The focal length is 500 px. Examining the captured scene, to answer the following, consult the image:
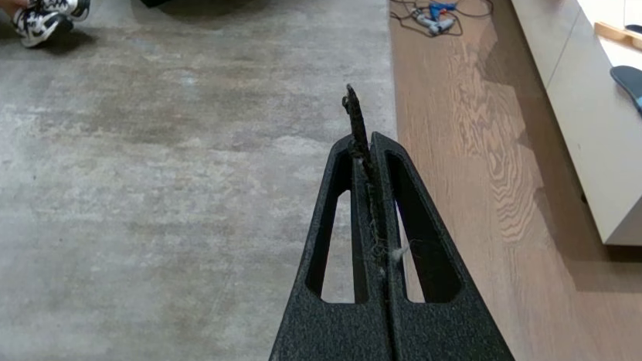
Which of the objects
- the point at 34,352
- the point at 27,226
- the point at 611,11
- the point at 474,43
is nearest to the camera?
the point at 34,352

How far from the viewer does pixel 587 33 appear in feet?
4.23

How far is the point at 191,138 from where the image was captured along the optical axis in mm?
1565

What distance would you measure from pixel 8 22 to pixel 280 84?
117.8 cm

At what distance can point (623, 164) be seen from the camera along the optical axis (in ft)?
3.65

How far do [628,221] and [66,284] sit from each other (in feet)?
4.43

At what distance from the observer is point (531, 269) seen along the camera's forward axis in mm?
1275

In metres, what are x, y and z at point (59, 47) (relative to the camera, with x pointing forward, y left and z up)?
(1.868, 0.990, 0.501)

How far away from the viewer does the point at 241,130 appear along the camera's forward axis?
1.59m

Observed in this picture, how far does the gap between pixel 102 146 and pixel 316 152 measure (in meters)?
0.67

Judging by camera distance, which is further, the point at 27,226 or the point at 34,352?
the point at 27,226

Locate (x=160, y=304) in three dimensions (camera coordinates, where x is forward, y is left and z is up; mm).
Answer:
(1209, 391, -304)

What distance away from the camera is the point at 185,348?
3.743 ft

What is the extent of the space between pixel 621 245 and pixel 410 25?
112.3 centimetres

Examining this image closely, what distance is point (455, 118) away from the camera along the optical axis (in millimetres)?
1636

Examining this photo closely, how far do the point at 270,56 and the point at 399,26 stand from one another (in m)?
0.54

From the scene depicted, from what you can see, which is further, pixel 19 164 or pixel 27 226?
pixel 19 164

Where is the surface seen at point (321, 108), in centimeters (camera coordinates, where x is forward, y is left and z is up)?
(165.7, 0.1, 23.7)

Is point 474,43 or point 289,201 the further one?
point 474,43

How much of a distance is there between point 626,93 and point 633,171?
0.583 feet

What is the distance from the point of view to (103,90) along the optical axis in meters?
1.72

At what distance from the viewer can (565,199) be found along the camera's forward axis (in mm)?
1419

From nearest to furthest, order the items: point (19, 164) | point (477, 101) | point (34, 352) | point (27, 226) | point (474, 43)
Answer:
1. point (34, 352)
2. point (27, 226)
3. point (19, 164)
4. point (477, 101)
5. point (474, 43)
